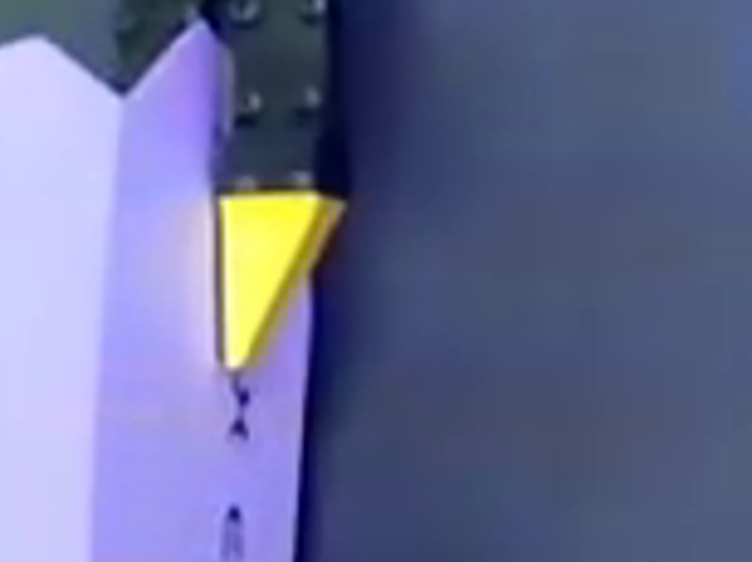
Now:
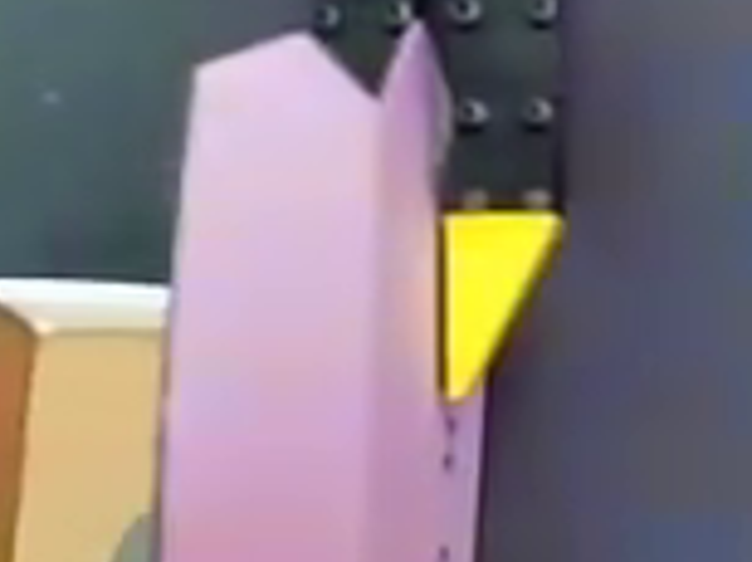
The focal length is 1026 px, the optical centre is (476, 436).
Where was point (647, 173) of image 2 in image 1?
[490, 173]
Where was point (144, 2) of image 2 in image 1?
[16, 16]
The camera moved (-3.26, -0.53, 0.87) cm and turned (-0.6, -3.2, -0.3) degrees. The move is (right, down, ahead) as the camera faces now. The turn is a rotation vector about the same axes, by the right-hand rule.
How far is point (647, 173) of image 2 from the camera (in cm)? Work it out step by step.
Match in image 1: (490, 173)
Lens distortion: too large to triangulate
Estimated depth ≈ 33.3 cm
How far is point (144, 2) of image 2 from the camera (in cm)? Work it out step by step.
Match in image 1: (16, 16)
Lens distortion: too large to triangulate
Estimated depth ≈ 32.9 cm
